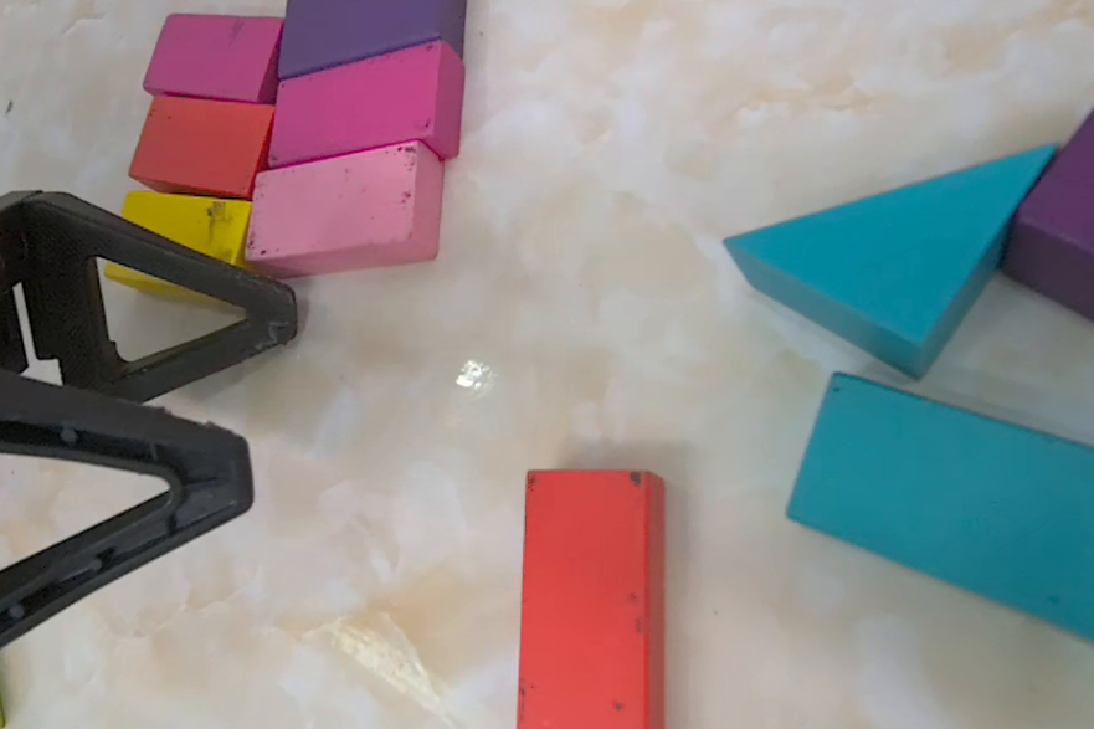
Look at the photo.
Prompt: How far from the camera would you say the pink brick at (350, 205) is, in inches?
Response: It's about 9.5 inches away.

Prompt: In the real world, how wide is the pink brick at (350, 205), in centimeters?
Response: I'd estimate 3.2 centimeters.

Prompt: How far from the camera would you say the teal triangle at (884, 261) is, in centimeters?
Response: Maybe 15.5 centimeters.

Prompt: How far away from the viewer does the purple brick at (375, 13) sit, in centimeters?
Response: 25.4 centimeters, roughly.

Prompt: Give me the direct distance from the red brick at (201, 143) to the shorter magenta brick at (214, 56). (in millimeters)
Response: It's about 31 millimeters.

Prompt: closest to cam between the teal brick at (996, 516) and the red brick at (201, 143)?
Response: The nearer one is the teal brick.

